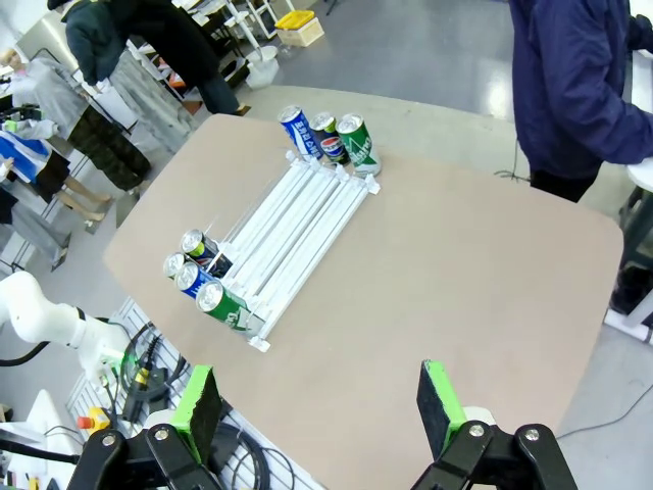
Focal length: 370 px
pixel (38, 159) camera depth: 7.4 feet
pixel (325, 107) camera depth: 7.9 feet
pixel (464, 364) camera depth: 1.6 feet
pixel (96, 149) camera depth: 7.5 feet
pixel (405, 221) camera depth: 2.1 feet
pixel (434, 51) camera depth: 7.6 feet
